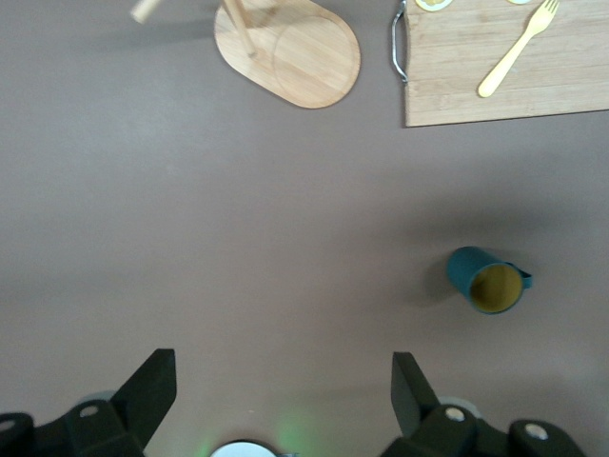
the teal cup at column 491, row 283 end-to-end length (cm): 11.9
the thin handle at column 496, row 76 depth from viewpoint (cm): 53.7
